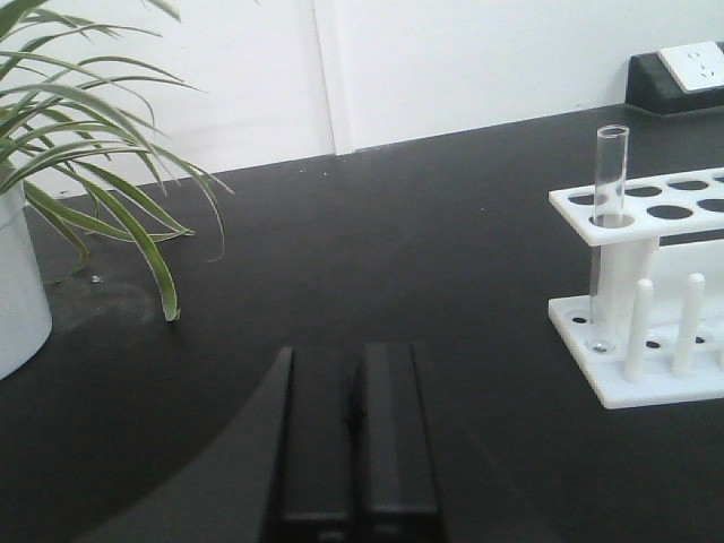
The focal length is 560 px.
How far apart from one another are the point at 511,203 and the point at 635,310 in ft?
0.931

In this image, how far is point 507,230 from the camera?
0.528m

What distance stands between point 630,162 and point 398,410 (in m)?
0.644

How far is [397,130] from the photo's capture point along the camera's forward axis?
81.9 cm

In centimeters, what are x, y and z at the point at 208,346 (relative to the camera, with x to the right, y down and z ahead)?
(-10.7, 7.7, 42.2)

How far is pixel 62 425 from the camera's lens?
364 millimetres

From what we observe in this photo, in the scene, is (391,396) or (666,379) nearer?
(391,396)

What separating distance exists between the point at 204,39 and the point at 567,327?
585 mm

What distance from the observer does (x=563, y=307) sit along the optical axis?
0.398 metres

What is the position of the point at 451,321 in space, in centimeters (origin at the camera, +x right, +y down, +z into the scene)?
(7.5, 5.6, 40.9)

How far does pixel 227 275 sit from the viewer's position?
1.708 ft

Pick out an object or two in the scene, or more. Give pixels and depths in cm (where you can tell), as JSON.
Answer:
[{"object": "leafy plant", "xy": [102, 135]}, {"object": "white pot", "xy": [18, 287], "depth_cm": 41.6}]

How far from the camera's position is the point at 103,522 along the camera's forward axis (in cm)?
29.7

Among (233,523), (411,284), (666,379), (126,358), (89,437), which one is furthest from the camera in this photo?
(411,284)

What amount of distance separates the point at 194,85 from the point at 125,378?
47.3 centimetres

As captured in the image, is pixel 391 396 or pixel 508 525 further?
pixel 391 396

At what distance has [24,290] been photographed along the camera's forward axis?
423mm

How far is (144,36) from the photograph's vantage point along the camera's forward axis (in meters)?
0.717
